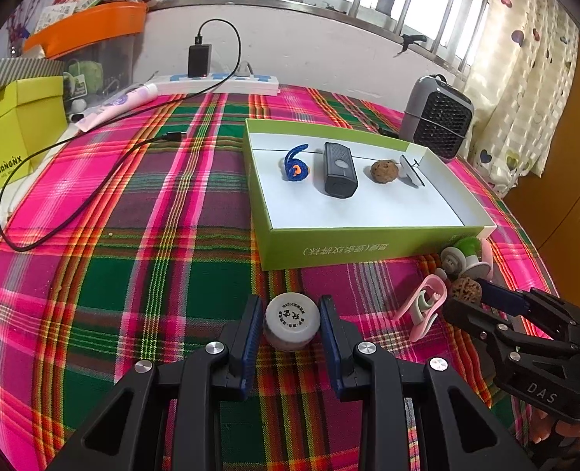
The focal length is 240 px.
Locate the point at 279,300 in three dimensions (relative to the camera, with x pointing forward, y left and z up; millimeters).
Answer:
(114, 5, -32)

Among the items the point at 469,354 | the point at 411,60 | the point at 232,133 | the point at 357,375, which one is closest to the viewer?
the point at 357,375

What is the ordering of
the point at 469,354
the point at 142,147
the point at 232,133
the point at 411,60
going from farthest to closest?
the point at 411,60 → the point at 232,133 → the point at 142,147 → the point at 469,354

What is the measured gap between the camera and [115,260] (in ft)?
0.409

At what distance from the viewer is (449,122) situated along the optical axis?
0.276 m

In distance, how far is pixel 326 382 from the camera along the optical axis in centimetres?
10.5

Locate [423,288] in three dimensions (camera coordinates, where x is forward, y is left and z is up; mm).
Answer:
(140, -89, -35)

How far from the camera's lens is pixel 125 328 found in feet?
0.329

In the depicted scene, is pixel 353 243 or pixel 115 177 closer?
pixel 353 243

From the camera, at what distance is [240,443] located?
77 mm

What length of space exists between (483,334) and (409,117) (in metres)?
0.315

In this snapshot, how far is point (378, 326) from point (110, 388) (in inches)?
6.14

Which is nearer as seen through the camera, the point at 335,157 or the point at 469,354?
the point at 469,354

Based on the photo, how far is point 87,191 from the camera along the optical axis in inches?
6.14

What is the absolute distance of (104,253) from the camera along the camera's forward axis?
0.125 meters

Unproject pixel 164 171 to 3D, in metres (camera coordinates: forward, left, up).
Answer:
(0.190, 0.113, 0.058)

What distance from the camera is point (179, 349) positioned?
102 millimetres

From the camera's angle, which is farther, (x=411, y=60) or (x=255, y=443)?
(x=411, y=60)

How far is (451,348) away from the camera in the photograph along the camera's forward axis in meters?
0.126

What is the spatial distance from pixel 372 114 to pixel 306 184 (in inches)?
14.10

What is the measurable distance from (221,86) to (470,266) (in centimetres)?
43.9

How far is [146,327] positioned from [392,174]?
0.243m

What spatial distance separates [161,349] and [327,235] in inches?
4.20
